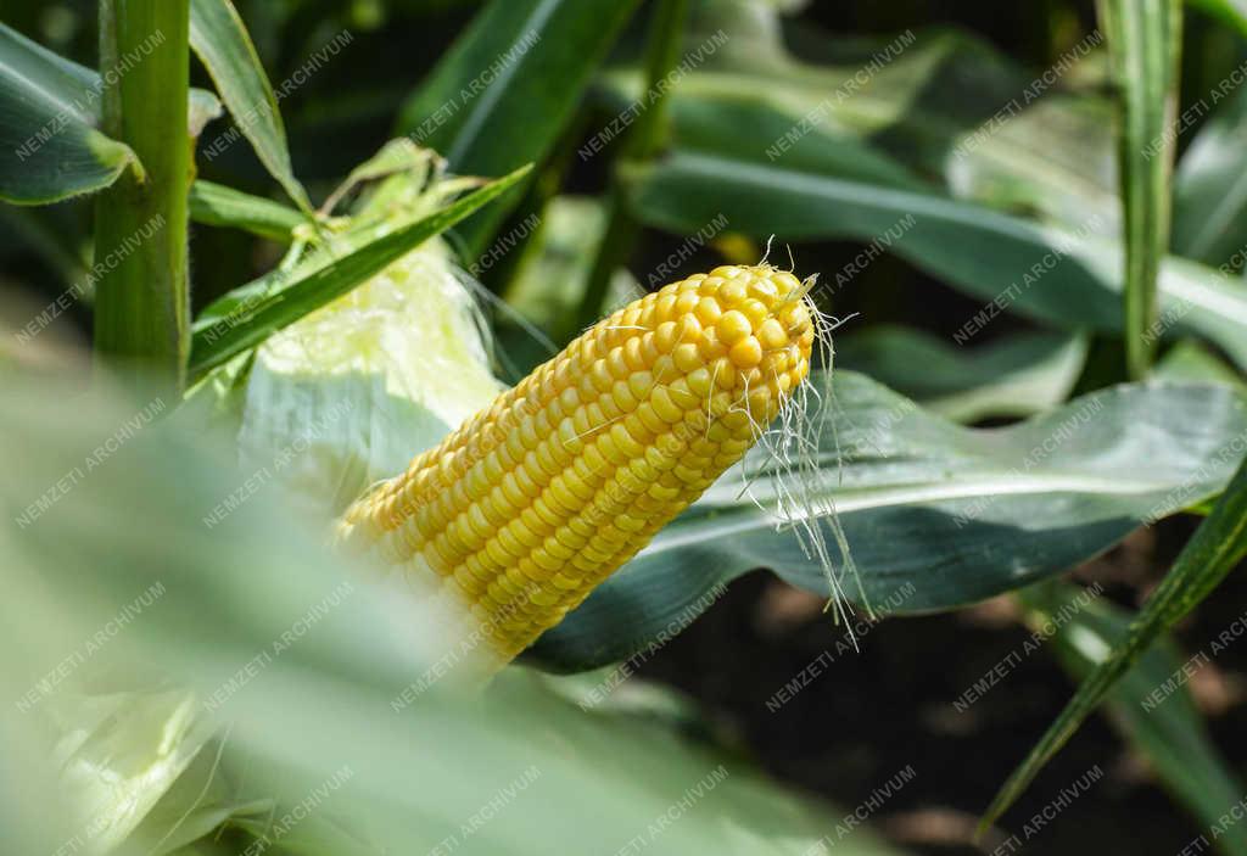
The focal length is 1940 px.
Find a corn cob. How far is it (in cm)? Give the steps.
Position in the image: (592, 452)
Opposite edges: (424, 576), (806, 287)
Apparent size = sqrt((806 - 424)^2 + (576 - 287)^2) = 479 px
Physical size: about 13.0 cm
Depth = focal length * physical size / apparent size = 1940 * 13.0 / 479 = 52.7 cm
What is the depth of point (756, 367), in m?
0.512
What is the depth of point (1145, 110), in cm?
73.7
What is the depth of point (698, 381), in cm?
51.2
